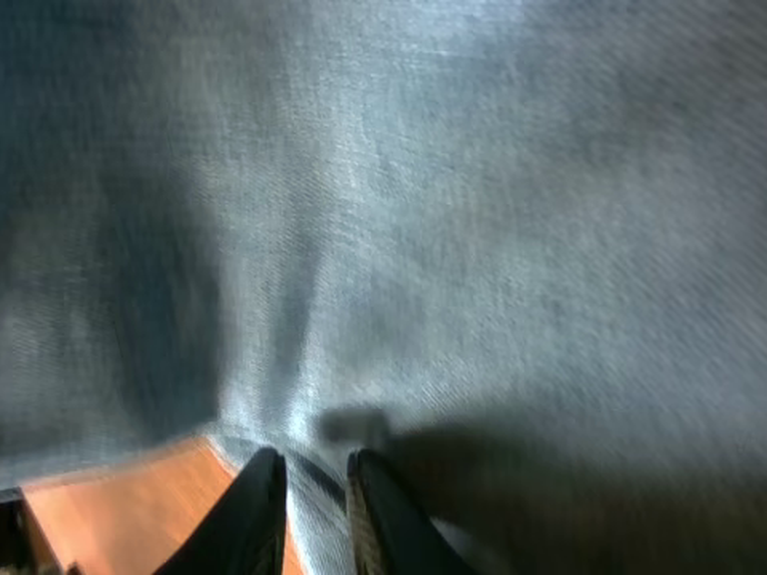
the denim @ (424, 230) alignment move from the tool axis ... 18 mm right; 44 mm up
TCP approach distance the denim @ (424, 230) ... 10 mm
